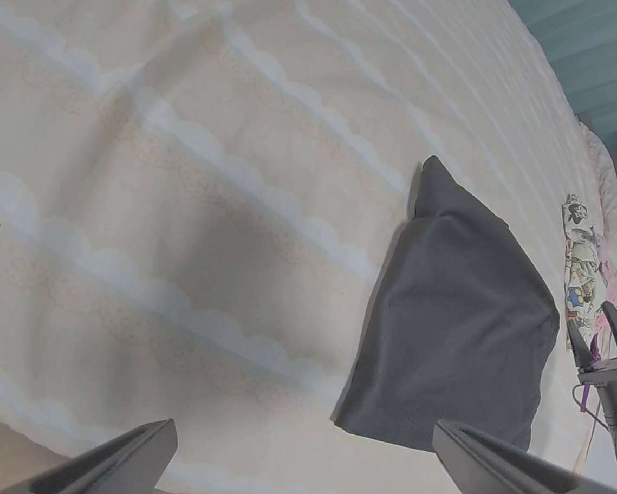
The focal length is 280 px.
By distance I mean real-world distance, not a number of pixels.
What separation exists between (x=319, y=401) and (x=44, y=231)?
16.6 cm

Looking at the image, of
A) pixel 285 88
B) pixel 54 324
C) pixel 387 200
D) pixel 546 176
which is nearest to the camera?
pixel 54 324

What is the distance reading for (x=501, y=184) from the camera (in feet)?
1.021

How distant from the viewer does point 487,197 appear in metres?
0.284

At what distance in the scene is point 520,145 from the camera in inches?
14.86

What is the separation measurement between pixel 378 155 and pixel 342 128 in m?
0.034

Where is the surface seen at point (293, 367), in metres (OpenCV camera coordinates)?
(-0.008, 0.065, 0.143)

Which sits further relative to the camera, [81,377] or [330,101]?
[330,101]

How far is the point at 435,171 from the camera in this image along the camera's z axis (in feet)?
0.667

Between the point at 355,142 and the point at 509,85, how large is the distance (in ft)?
1.491

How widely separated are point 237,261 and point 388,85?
0.648 feet

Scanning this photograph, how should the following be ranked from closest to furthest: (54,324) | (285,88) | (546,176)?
1. (54,324)
2. (285,88)
3. (546,176)

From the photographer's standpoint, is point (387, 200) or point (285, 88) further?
point (387, 200)

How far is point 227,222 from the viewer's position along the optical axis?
0.139 meters

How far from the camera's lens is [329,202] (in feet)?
0.566

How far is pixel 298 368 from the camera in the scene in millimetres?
144

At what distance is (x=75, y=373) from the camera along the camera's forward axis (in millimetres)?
93

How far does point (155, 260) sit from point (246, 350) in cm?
6.2

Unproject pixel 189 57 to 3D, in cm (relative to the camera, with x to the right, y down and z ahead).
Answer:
(-6.6, -11.1, 14.0)

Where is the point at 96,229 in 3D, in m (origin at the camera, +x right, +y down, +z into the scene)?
(-0.094, -0.011, 0.107)

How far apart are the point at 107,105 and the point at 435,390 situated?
0.873 feet

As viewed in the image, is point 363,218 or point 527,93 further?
point 527,93

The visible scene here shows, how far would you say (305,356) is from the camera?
147mm
